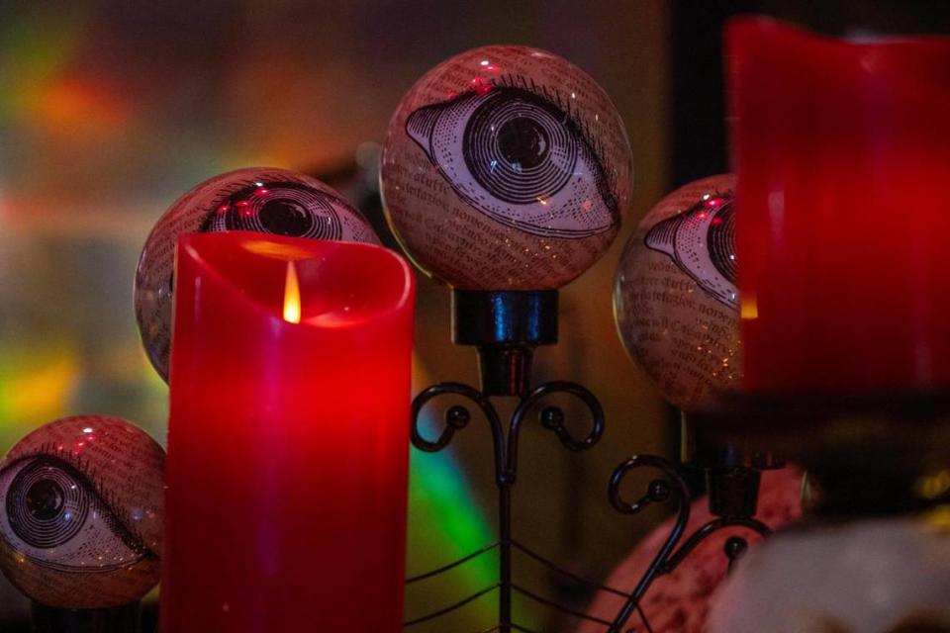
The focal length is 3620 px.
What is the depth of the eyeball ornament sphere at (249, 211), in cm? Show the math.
Opposite edges: (145, 354), (360, 213)
True span ≈ 11.7 cm
Apparent span = √((360 - 145)² + (354 - 213)²) = 257 px
Depth = focal length · true span / apparent span = 3620 · 11.7 / 257 = 164.8 cm
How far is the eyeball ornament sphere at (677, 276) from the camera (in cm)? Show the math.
Opposite edges: (677, 188), (686, 408)
True span ≈ 10.0 cm
Apparent span = √((686 - 677)² + (408 - 188)²) = 220 px
Depth = focal length · true span / apparent span = 3620 · 10.0 / 220 = 164.5 cm
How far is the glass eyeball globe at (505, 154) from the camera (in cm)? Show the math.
Opposite edges: (379, 168), (632, 168)
True span ≈ 11.4 cm
Apparent span = 632 - 379 = 253 px
Depth = focal length · true span / apparent span = 3620 · 11.4 / 253 = 163.1 cm
